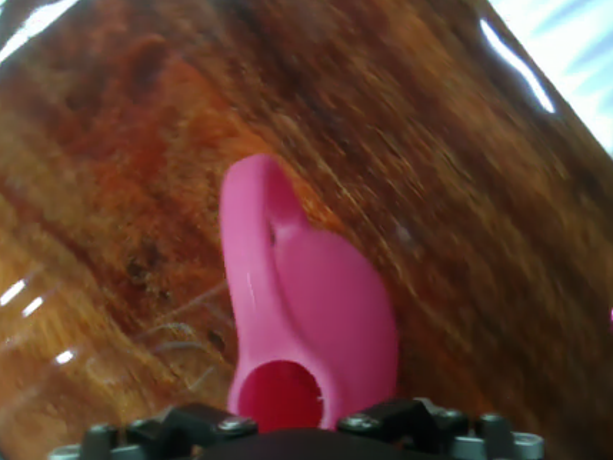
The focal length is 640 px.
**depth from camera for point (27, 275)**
54.6 centimeters.

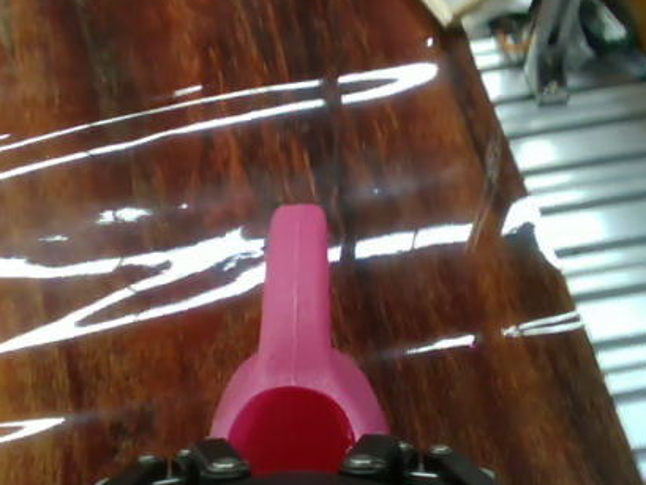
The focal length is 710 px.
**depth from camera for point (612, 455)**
51.6 centimeters.

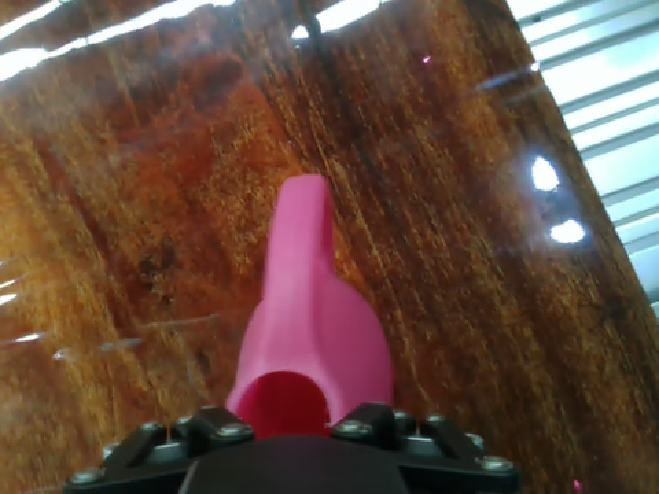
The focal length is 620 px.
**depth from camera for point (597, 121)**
49.8 centimeters.

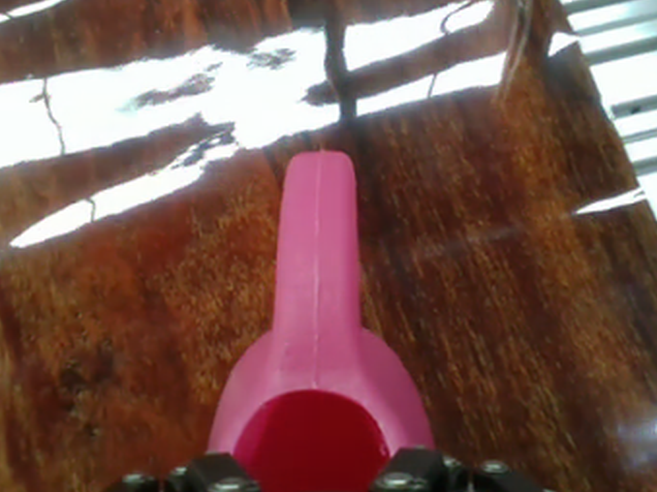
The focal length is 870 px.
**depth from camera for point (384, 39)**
56.9 centimeters.

